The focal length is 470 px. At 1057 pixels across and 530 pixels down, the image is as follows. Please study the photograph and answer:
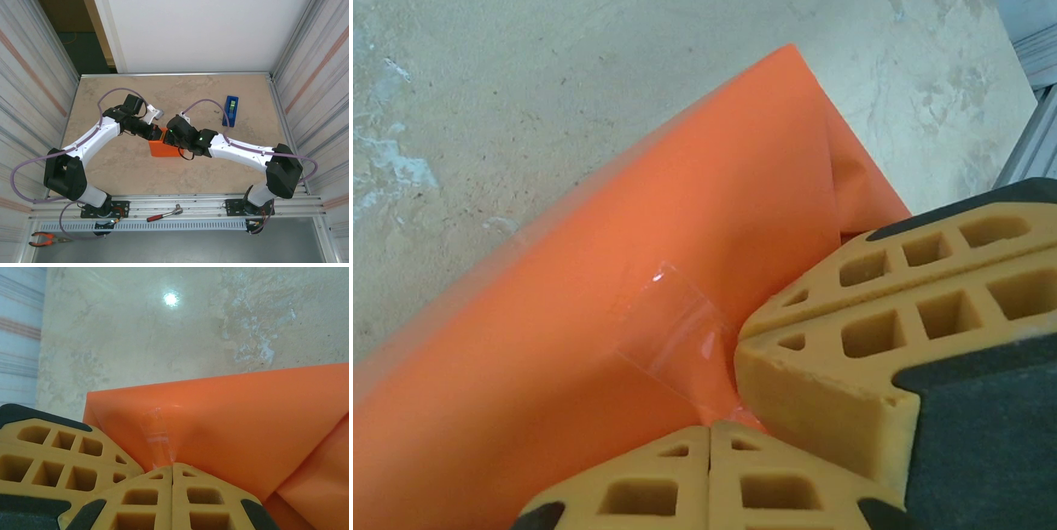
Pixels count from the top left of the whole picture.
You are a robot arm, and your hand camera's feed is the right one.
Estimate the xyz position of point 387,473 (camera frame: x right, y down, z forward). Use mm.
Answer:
(-48, 31, 70)

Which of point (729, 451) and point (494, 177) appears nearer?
point (729, 451)

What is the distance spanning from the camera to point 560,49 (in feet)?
0.797

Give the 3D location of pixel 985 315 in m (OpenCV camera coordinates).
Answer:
(0.041, 0.007, 0.069)

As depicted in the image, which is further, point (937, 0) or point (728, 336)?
point (937, 0)

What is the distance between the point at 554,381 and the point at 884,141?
370 mm

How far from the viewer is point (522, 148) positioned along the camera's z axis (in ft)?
0.748

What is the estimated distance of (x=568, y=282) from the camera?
0.081 m

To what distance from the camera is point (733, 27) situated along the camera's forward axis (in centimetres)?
30.8

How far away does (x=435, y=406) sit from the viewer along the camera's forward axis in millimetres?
73

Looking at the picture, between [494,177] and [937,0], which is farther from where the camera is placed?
[937,0]

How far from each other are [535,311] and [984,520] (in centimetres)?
7.8

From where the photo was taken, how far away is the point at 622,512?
0.072m

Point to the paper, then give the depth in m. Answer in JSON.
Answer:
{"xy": [540, 347], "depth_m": 0.078}

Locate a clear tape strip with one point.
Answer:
(667, 332)

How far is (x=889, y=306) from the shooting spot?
81 mm

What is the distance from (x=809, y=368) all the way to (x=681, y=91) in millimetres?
239

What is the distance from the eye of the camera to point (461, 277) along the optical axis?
20.6cm

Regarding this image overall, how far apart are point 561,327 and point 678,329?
0.071 ft
